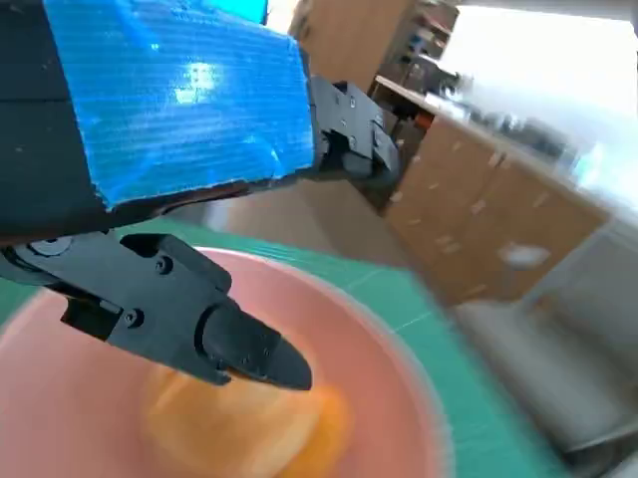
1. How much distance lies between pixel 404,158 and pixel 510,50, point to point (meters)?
approx. 0.86 meters
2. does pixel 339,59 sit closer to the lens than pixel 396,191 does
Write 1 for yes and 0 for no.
0
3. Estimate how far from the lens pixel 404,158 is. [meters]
approx. 2.57 meters
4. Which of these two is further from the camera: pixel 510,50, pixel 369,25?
pixel 369,25
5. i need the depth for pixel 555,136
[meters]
approx. 1.91 meters
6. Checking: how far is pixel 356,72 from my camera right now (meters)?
approx. 2.96 meters
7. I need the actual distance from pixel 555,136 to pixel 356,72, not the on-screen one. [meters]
approx. 1.58 meters
